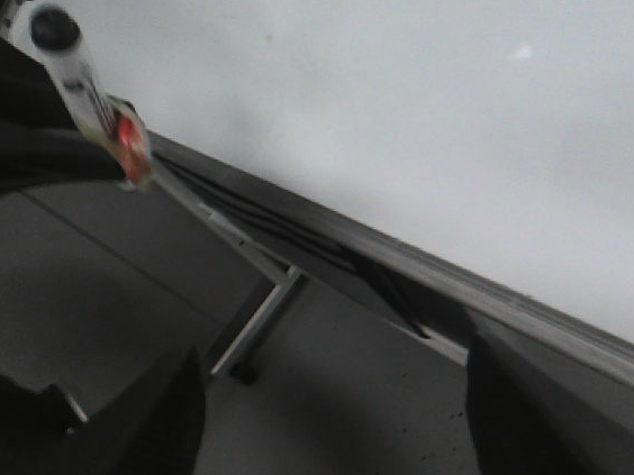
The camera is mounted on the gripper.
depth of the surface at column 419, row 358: 49.0 inches.
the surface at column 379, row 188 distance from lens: 12.6 inches.
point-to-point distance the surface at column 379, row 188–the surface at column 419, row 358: 39.1 inches.
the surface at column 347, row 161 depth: 13.2 inches.
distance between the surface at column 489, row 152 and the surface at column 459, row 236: 1.9 inches.
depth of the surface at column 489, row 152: 10.1 inches.
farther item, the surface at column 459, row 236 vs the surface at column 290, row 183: The surface at column 290, row 183.
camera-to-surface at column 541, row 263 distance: 9.9 inches.
